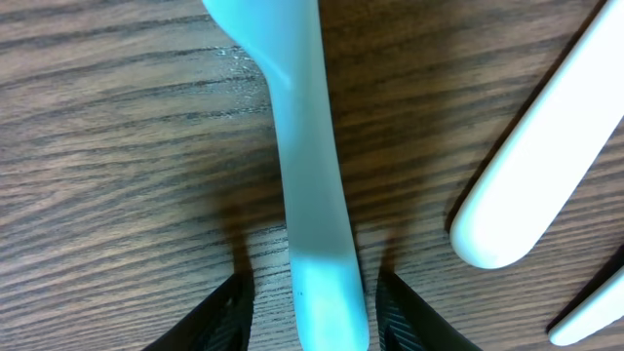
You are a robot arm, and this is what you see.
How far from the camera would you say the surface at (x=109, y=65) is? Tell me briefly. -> I'd say 6.7 cm.
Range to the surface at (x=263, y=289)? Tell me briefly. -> 9.6 cm, roughly.
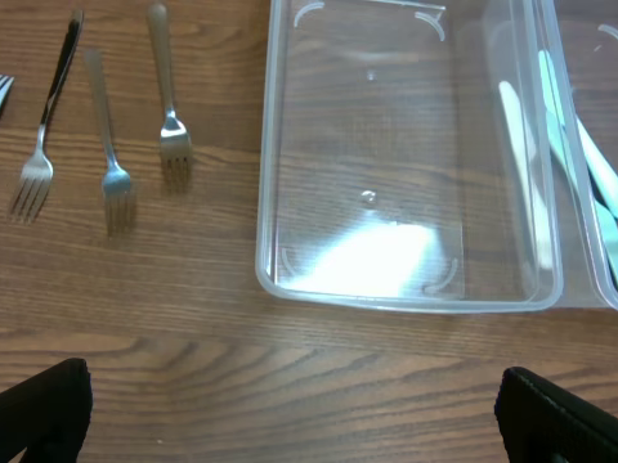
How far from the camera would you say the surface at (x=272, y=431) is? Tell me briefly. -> I'd say 30.1 cm.
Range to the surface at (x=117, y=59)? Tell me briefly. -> 36.3 cm, roughly.
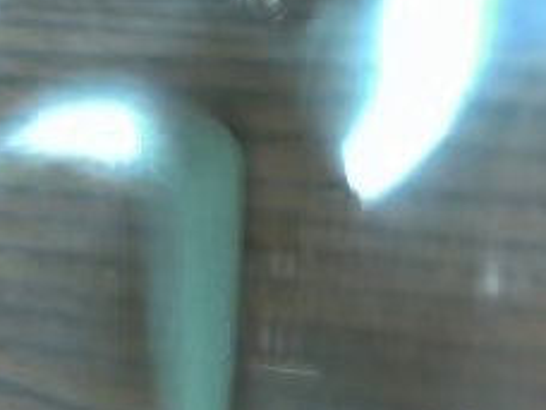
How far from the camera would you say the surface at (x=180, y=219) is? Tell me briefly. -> I'd say 17.4 cm.
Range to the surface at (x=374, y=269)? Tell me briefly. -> 17.7 cm, roughly.
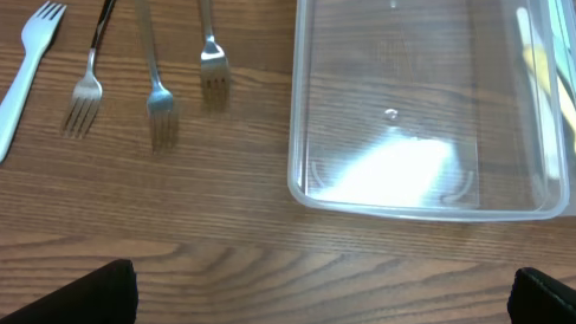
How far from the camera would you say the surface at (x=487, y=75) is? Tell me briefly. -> I'd say 35.4 cm.
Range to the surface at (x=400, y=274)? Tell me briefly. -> 31.7 cm, roughly.
